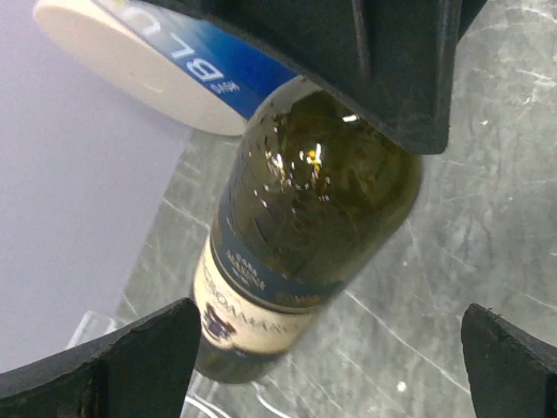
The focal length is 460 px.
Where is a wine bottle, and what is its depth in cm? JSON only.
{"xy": [322, 187], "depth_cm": 16.1}
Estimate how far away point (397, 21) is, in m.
0.118
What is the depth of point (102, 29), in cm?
41.9
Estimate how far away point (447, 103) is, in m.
0.138
